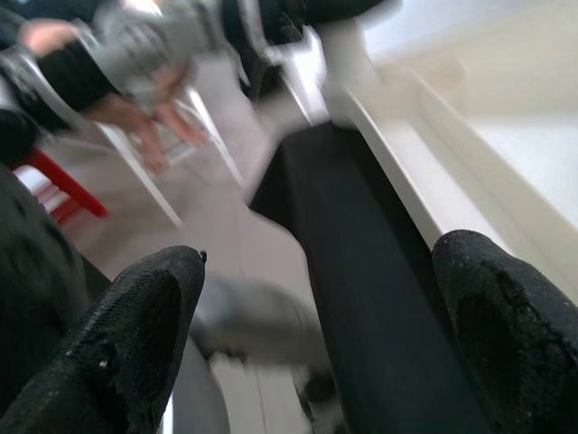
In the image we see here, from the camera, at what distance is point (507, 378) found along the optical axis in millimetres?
68

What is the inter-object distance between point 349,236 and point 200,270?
0.500 ft

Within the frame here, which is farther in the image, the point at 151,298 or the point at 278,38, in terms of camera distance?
the point at 278,38

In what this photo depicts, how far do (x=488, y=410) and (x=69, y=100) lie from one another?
0.995ft

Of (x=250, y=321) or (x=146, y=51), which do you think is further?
(x=250, y=321)

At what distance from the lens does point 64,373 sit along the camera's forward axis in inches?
2.24

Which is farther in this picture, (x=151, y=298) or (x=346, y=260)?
(x=346, y=260)

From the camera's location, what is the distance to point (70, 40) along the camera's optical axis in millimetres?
255

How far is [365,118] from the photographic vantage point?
0.256 m

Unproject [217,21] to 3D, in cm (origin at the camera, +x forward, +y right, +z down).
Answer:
(25.1, -5.0, -13.2)

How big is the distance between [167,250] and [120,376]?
36 millimetres

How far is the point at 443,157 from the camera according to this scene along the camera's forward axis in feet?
0.763

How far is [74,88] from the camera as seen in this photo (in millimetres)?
262

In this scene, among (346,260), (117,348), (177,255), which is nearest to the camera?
(117,348)

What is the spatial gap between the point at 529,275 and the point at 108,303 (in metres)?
0.079

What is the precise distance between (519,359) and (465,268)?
22 mm

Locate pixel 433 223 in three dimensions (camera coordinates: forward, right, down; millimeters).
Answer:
(187, 74, 6)

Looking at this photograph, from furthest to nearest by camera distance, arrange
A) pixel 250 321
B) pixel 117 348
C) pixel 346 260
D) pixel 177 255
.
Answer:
pixel 250 321
pixel 346 260
pixel 177 255
pixel 117 348

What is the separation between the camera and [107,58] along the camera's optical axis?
258 mm

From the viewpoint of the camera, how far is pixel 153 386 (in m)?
0.071

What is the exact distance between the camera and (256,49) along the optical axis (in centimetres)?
26.8

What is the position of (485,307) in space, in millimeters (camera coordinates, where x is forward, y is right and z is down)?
(74, 40, 19)
